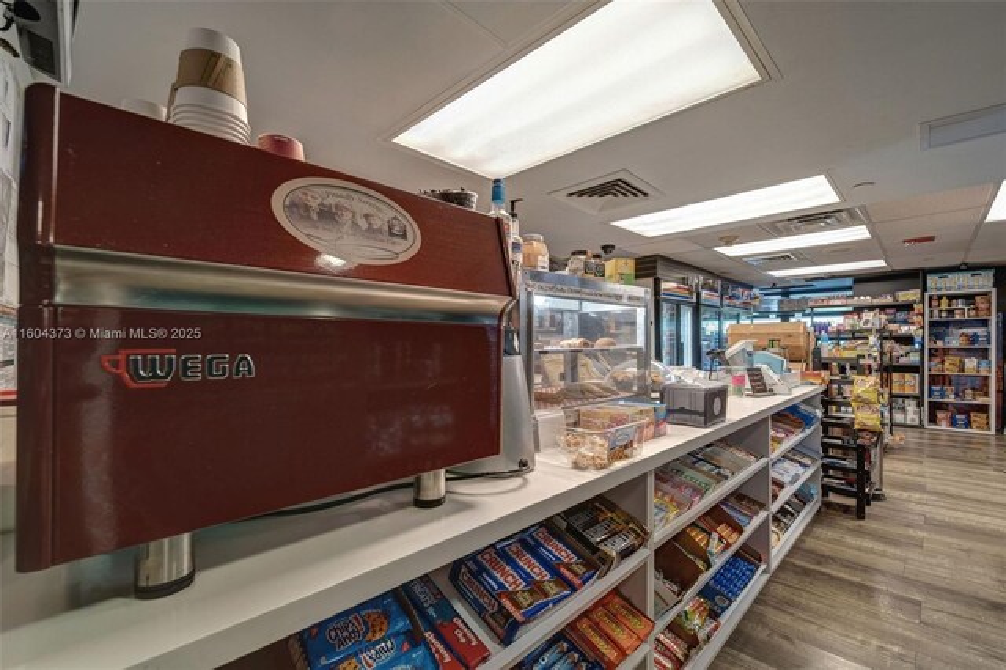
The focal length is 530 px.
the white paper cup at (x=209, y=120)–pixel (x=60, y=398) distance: 29.3 cm
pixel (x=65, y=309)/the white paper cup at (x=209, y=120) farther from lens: the white paper cup at (x=209, y=120)
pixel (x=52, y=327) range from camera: 41.1 cm
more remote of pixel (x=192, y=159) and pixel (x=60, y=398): pixel (x=192, y=159)
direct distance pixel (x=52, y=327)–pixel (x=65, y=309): 1.7 cm
